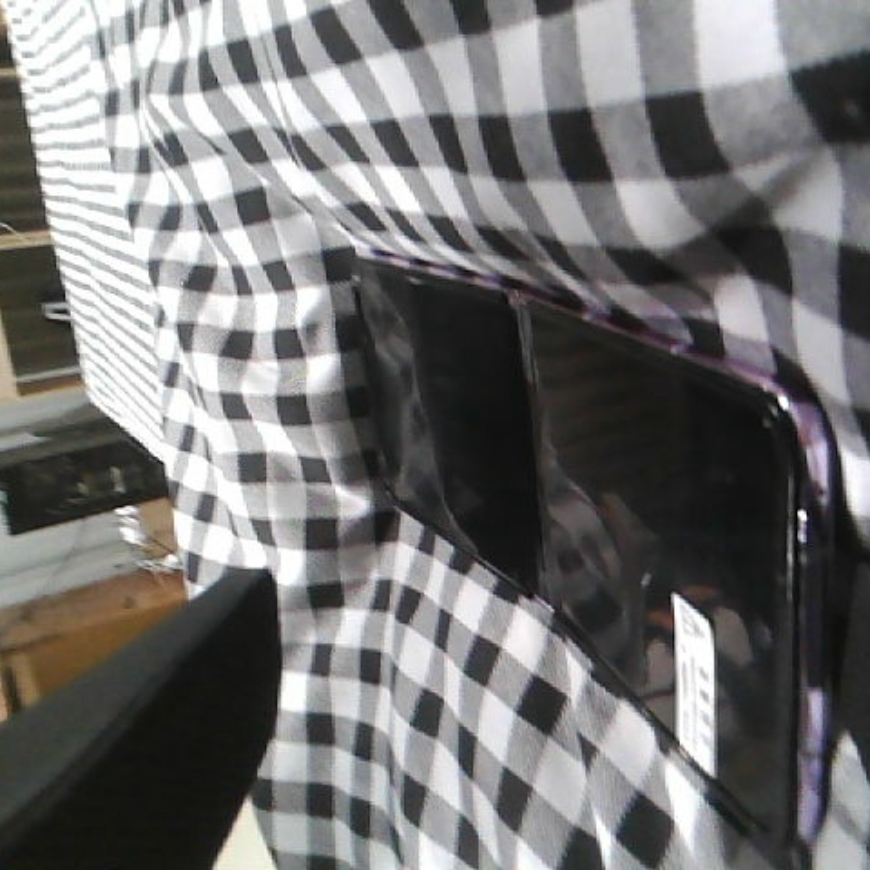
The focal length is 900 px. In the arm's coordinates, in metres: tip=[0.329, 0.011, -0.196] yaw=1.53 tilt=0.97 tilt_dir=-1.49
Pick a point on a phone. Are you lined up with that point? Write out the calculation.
Phone: pixel (640, 542)
Going straight down, the gripper lands at: (720, 566)
Error right in the image ≈ -0.021 m
Error up in the image ≈ -0.009 m (measured parallel to the ground, though from here the point appears above the landing spot)
Image right, in the arm's axes = (cos(yaw), sin(yaw)) = (cos(1.53), sin(1.53)) = (0.041, 0.999)
Image up, in the arm's axes = (-sin(yaw), cos(yaw)) = (-0.999, 0.041)
Move = error right · image right + error up · image up = -0.021 · (0.041, 0.999) + (-0.009) · (-0.999, 0.041) = (0.008, -0.021) m
Target = tip + move = (0.329, 0.011) + (0.008, -0.021) = (0.337, -0.010) m
Distance to move = √(0.008² + (-0.021)²) = 0.022 m
Lined up (within 0.02 m)? 0.022 ≥ 0.02, so no
